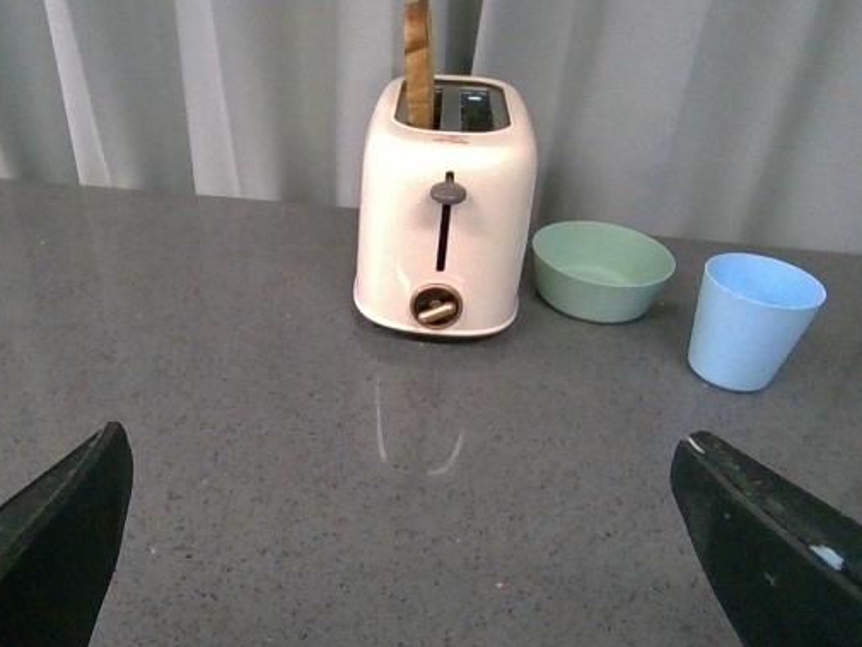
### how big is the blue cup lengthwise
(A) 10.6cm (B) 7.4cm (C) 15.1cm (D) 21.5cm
A

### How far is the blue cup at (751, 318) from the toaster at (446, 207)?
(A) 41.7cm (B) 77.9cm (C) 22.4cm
C

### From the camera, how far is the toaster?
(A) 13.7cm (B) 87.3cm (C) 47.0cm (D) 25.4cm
C

